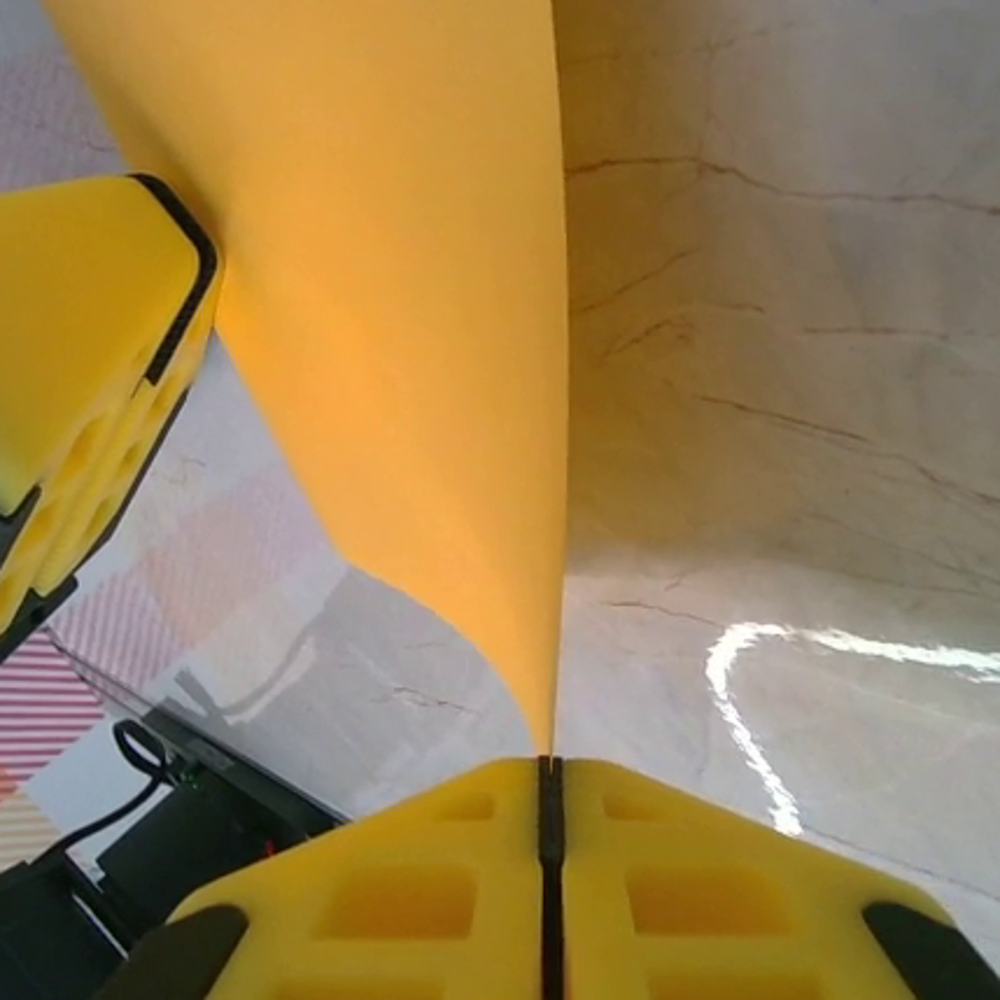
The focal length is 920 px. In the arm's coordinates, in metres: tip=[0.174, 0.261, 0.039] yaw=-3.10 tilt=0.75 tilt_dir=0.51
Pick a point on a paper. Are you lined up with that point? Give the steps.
Paper: at (383, 294)
Going straight down, the gripper lands at: (717, 610)
Offset right in the picture: about -0.045 m
Offset up in the picture: about 0.029 m
Picture right, in the arm's axes = (cos(yaw), sin(yaw)) = (cos(-3.10), sin(-3.10)) = (-0.999, -0.042)
Picture up, in the arm's axes = (-sin(yaw), cos(yaw)) = (0.042, -0.999)
Move = offset right * picture right + offset up * picture up = -0.045 * (-0.999, -0.042) + 0.029 * (0.042, -0.999) = (0.046, -0.027) m
New position = tip + move = (0.174, 0.261) + (0.046, -0.027) = (0.220, 0.234) m
Length of the move = sqrt(0.046^2 + (-0.027)^2) = 0.053 m
Lined up (within 0.02 m)? 0.053 >= 0.02, so no
